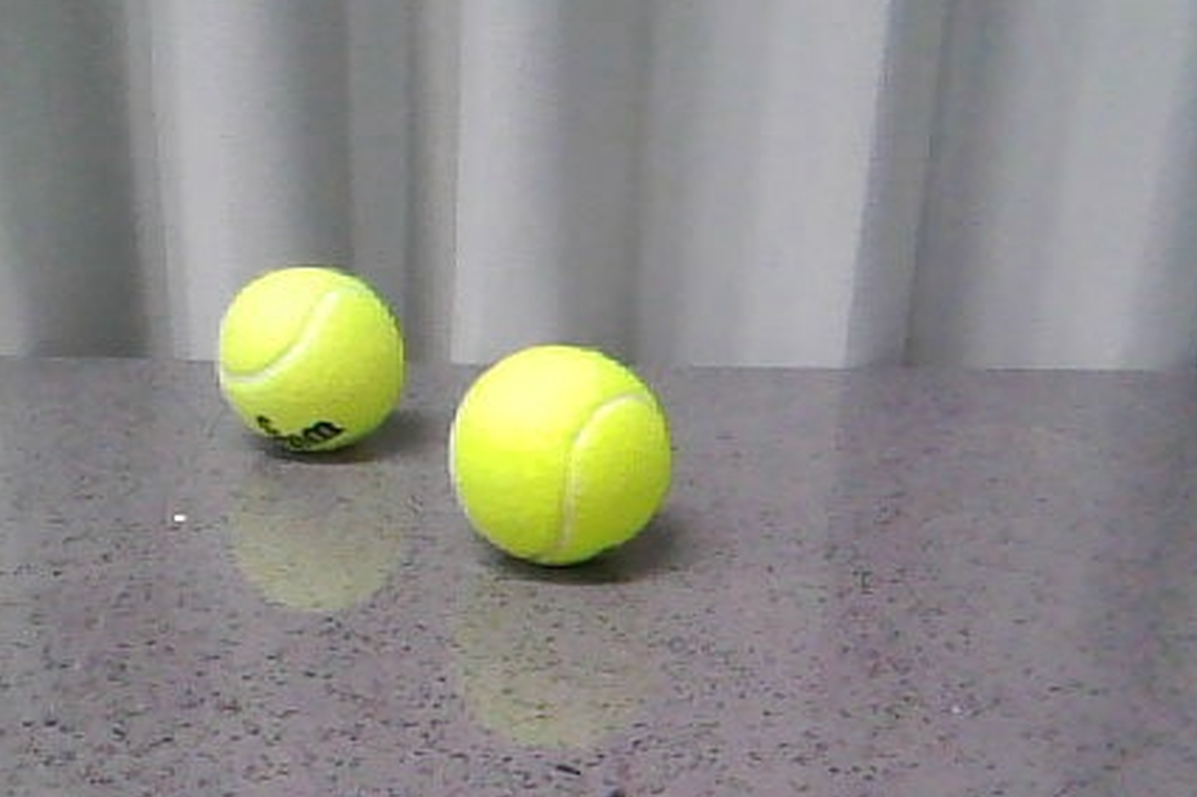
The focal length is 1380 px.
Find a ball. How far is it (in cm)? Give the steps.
Pixel: (561, 454)
Edge pixels: (561, 344), (561, 564)
Apparent span = 564 - 344 = 220 px
True span ~ 6.6 cm
Depth = focal length * true span / apparent span = 1380 * 6.6 / 220 = 41.4 cm
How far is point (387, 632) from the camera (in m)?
0.39
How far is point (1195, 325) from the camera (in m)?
0.69
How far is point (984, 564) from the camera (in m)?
0.45
